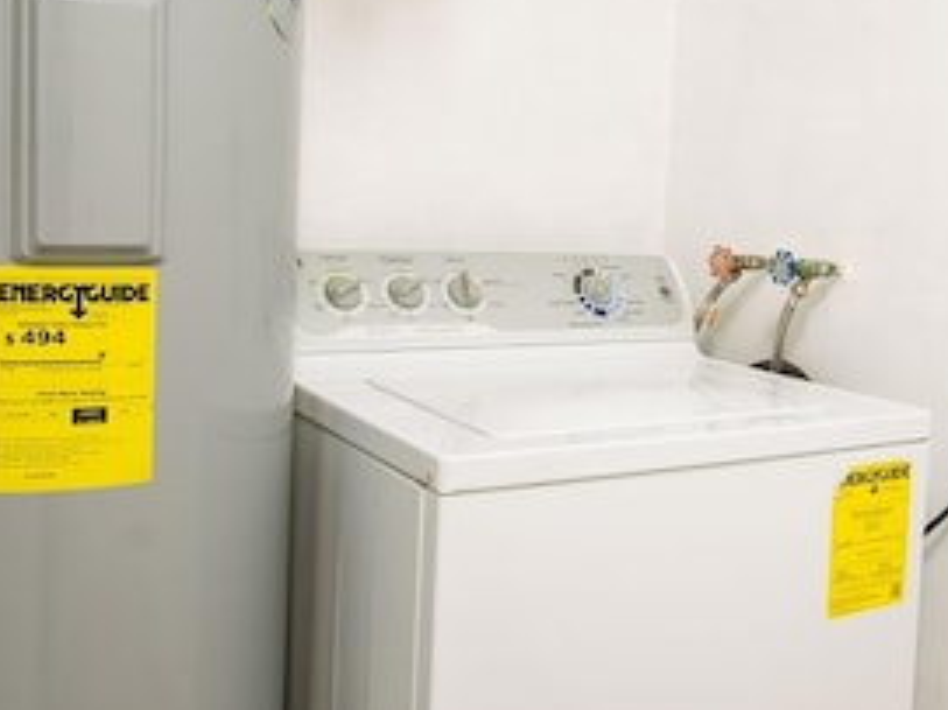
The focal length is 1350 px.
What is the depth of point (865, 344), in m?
2.013
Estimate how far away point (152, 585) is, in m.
1.356
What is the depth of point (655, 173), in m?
2.419
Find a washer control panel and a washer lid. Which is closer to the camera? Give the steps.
Washer control panel: at (487, 299), depth ≈ 194.5 cm
Washer lid: at (585, 417), depth ≈ 153.8 cm
Compare the depths: 153.8 < 194.5
Answer: washer lid
